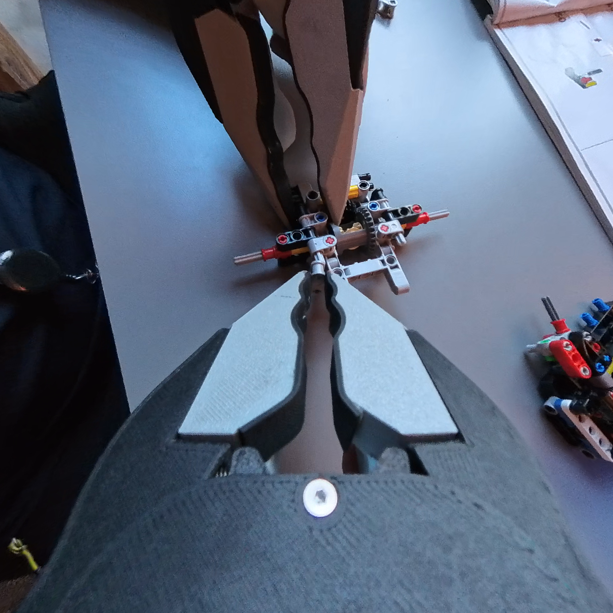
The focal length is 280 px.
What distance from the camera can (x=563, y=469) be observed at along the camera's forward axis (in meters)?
0.165

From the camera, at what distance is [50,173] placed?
0.911ft

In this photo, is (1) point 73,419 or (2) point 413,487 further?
(1) point 73,419

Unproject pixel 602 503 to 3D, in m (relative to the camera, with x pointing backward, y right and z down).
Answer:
(-0.163, 0.177, 0.117)

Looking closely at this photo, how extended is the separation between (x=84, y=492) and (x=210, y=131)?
20.3 cm

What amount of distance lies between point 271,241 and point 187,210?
0.054 m

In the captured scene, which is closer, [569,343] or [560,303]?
[569,343]

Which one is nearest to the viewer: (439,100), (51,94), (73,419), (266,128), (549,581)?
(549,581)

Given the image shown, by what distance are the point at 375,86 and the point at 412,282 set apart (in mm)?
153

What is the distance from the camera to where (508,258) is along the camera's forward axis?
190 millimetres

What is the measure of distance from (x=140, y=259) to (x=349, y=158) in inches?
5.10

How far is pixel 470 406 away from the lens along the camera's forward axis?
0.069 meters

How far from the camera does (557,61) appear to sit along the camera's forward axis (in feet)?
0.729

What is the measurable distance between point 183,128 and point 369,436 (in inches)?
8.36

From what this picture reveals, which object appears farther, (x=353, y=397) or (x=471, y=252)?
(x=471, y=252)

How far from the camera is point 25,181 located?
223mm

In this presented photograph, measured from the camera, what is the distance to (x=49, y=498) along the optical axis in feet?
0.738

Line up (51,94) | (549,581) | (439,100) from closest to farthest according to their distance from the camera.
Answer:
(549,581), (439,100), (51,94)

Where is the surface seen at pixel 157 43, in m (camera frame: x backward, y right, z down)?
(-0.199, -0.102, -0.182)

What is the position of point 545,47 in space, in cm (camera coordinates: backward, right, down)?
(-22.4, 20.1, -21.7)

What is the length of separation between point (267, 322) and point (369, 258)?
94mm

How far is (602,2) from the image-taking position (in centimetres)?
23.5

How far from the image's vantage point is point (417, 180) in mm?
196
